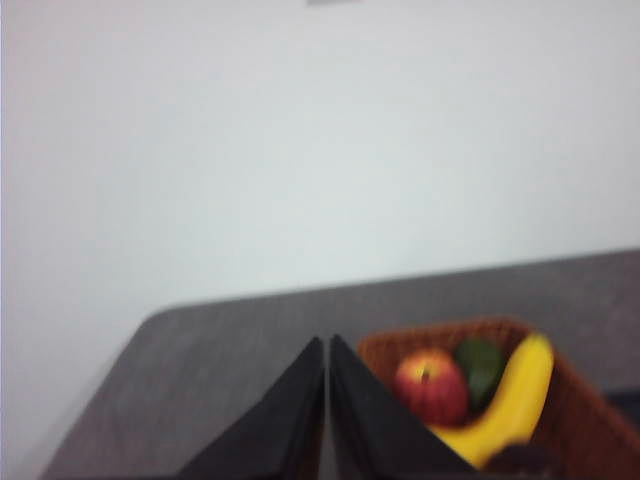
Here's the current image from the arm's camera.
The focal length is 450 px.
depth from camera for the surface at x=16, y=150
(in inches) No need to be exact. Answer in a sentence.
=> The distance between the camera and the surface at x=16, y=150 comes out to 27 in.
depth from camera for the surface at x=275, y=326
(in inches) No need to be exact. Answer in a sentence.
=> The distance between the camera and the surface at x=275, y=326 comes out to 27 in.
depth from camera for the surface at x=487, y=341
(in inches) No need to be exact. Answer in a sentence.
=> The distance between the camera and the surface at x=487, y=341 comes out to 19 in.
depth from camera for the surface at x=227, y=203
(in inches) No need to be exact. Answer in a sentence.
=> The distance between the camera and the surface at x=227, y=203 comes out to 29 in.
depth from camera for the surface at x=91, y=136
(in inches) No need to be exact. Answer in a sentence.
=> The distance between the camera and the surface at x=91, y=136 comes out to 27 in.
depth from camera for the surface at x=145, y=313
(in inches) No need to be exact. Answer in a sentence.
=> The distance between the camera and the surface at x=145, y=313 comes out to 31 in.
